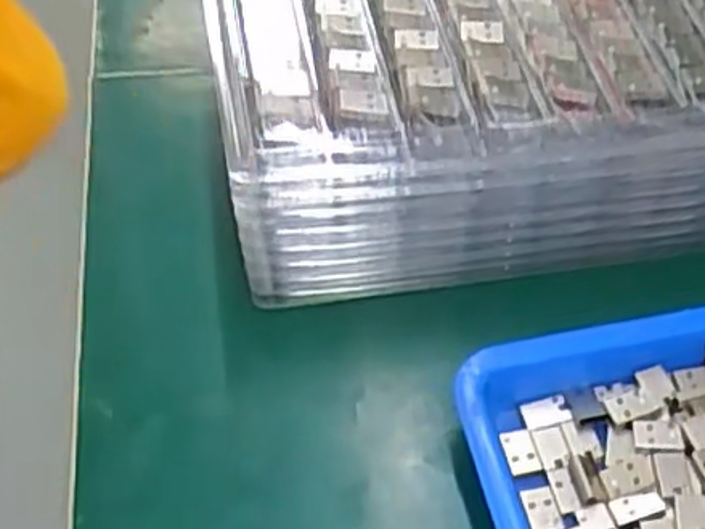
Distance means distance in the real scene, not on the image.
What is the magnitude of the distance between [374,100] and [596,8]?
0.111 meters

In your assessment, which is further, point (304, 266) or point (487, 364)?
point (304, 266)

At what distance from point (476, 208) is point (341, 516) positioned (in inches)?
5.03

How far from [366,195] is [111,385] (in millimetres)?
122

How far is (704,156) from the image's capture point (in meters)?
0.369

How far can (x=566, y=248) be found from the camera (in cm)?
39.5

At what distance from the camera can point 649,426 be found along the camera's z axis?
336mm

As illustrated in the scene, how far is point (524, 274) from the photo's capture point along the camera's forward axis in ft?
1.325

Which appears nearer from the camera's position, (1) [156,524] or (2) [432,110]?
(1) [156,524]

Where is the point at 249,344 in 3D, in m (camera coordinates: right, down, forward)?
(-0.040, 0.032, 0.385)

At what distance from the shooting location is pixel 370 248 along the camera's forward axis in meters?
0.381

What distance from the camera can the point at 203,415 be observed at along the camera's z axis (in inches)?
14.05

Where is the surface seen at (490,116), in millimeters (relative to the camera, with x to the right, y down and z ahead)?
(53, -57, 369)

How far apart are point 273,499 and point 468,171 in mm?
138

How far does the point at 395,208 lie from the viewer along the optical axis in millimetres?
366

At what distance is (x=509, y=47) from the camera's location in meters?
0.391

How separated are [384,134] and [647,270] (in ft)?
0.455

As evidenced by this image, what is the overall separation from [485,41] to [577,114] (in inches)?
2.15

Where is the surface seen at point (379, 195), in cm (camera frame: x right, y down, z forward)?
(1.0, -2.5, 35.8)

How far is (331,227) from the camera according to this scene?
371 mm
